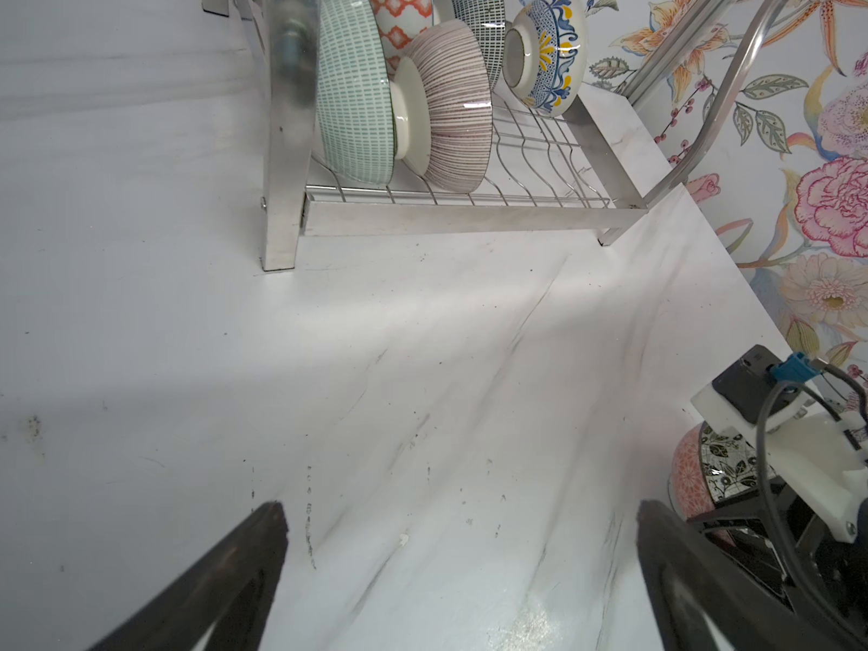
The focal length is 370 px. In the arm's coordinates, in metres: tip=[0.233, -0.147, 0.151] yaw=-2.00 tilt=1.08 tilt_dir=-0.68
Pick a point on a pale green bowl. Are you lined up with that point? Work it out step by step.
Pale green bowl: pixel (350, 95)
Going straight down, the gripper lands at: (349, 546)
Offset right in the image ≈ -0.053 m
Offset up in the image ≈ 0.201 m
Image right, in the arm's axes = (cos(yaw), sin(yaw)) = (cos(-2.00), sin(-2.00)) = (-0.416, -0.909)
Image up, in the arm's axes = (-sin(yaw), cos(yaw)) = (0.909, -0.416)
Move = offset right · image right + offset up · image up = -0.053 · (-0.416, -0.909) + 0.201 · (0.909, -0.416) = (0.205, -0.035) m
Goal = tip + move = (0.233, -0.147) + (0.205, -0.035) = (0.438, -0.182) m
Distance to move = √(0.205² + (-0.035)²) = 0.208 m
Lined up (within 0.02 m)? 0.208 ≥ 0.02, so no
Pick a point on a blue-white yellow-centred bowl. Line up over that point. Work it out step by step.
Blue-white yellow-centred bowl: pixel (547, 56)
Going straight down, the gripper lands at: (349, 546)
Offset right in the image ≈ 0.120 m
Offset up in the image ≈ 0.413 m
Image right, in the arm's axes = (cos(yaw), sin(yaw)) = (cos(-2.00), sin(-2.00)) = (-0.416, -0.909)
Image up, in the arm's axes = (-sin(yaw), cos(yaw)) = (0.909, -0.416)
Move = offset right · image right + offset up · image up = 0.120 · (-0.416, -0.909) + 0.413 · (0.909, -0.416) = (0.325, -0.281) m
Goal = tip + move = (0.233, -0.147) + (0.325, -0.281) = (0.558, -0.428) m
Distance to move = √(0.325² + (-0.281)²) = 0.430 m
Lined up before moving (within 0.02 m)? 0.430 ≥ 0.02, so no
